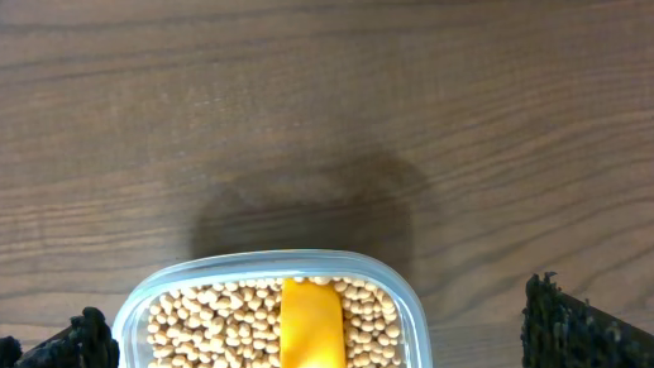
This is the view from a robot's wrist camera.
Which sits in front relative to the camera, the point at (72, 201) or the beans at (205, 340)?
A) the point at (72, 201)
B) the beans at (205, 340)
B)

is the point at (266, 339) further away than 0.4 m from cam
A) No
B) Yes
A)

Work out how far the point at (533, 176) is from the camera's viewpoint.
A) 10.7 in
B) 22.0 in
A)

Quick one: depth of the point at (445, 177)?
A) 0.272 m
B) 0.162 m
A)

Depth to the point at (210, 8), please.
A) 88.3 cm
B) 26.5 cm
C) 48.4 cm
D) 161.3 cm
B)

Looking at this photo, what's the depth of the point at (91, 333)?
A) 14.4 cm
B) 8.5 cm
B)

